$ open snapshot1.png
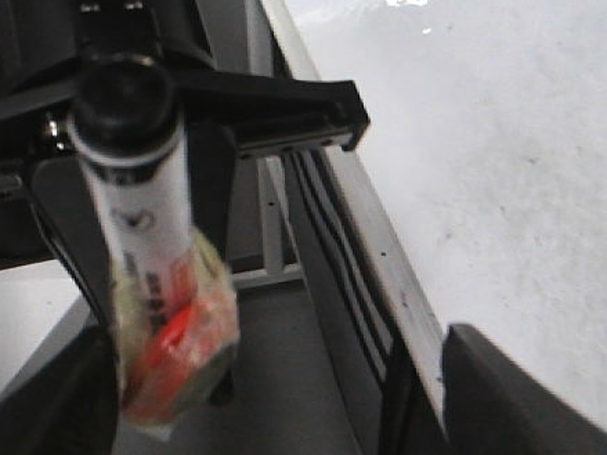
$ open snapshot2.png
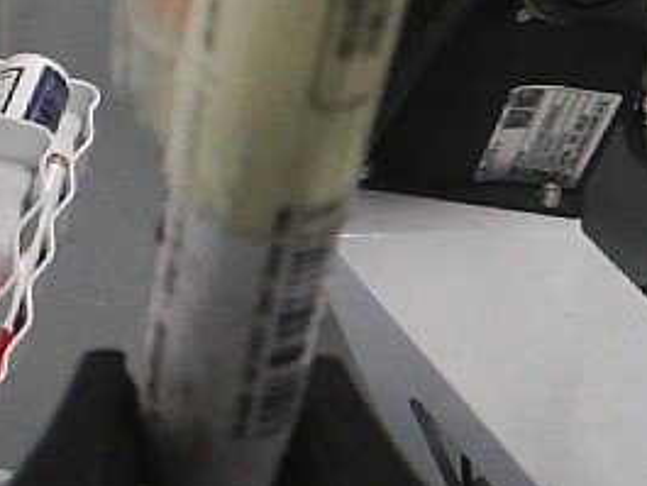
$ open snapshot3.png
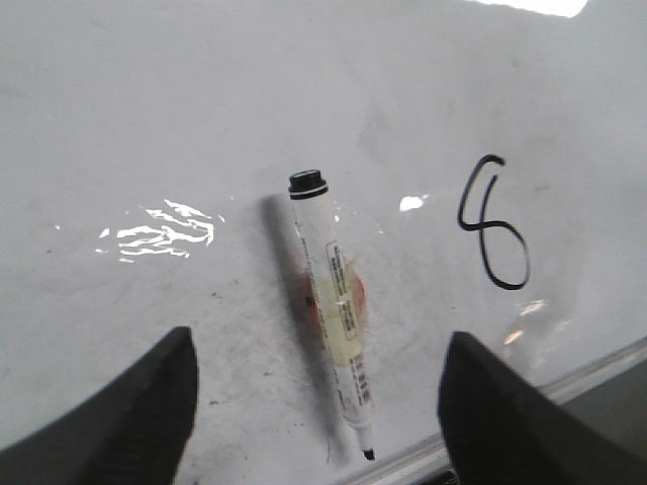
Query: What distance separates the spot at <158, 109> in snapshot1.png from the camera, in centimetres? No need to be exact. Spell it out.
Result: Eight centimetres
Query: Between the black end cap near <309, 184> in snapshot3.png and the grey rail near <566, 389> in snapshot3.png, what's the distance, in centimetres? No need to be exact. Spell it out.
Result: Twenty-seven centimetres
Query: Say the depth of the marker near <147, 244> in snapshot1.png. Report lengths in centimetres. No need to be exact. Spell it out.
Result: Ten centimetres
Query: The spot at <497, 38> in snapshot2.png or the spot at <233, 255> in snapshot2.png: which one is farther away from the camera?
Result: The spot at <497, 38> in snapshot2.png
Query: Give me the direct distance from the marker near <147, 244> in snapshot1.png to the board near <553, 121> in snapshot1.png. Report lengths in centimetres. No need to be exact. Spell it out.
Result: Twenty-six centimetres
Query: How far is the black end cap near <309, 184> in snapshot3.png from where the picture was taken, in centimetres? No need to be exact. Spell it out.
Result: Twenty centimetres
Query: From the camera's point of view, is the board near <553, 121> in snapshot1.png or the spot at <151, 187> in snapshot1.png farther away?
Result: The board near <553, 121> in snapshot1.png
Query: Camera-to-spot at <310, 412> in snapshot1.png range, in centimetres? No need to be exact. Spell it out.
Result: One hundred eight centimetres
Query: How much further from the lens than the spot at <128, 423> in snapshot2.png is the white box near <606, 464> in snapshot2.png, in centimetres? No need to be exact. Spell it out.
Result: Thirty-five centimetres
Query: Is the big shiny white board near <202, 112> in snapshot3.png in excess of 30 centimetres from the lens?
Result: No
